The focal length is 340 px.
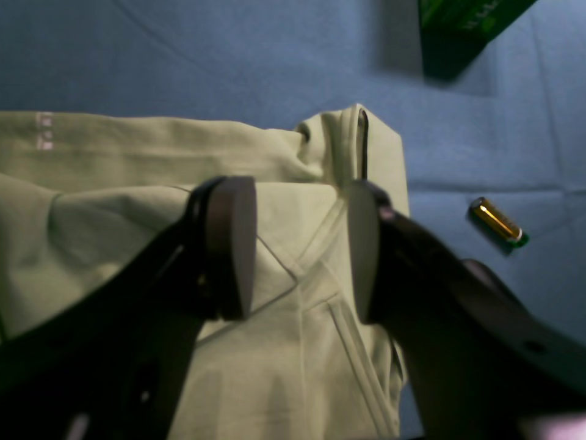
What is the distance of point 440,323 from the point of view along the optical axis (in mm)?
69

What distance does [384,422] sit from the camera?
0.665 ft

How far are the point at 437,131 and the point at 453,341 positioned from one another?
0.235 metres

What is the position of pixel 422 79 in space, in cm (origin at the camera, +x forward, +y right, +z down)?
(26.7, 10.4, -11.3)

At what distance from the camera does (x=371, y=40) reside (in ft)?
0.859

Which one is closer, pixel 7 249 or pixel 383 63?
pixel 7 249

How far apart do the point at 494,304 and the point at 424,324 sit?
1.7 centimetres

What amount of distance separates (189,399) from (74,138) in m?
0.163

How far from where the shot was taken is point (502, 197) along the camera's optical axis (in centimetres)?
26.7

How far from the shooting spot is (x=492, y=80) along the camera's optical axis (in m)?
0.283

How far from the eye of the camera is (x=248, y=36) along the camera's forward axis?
23.9 centimetres

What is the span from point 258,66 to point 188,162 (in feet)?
0.290

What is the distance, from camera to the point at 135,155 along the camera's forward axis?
0.202 m

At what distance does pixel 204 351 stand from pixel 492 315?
0.546ft

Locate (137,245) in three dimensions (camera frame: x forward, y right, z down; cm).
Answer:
(17.4, -8.0, 1.3)

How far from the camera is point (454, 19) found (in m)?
0.263

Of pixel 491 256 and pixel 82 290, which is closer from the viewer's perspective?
pixel 82 290

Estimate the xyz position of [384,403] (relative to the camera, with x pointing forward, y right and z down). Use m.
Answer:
(0.204, 0.056, 0.112)

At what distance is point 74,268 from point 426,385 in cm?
16.6

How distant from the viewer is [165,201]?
0.173 meters

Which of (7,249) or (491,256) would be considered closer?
(7,249)
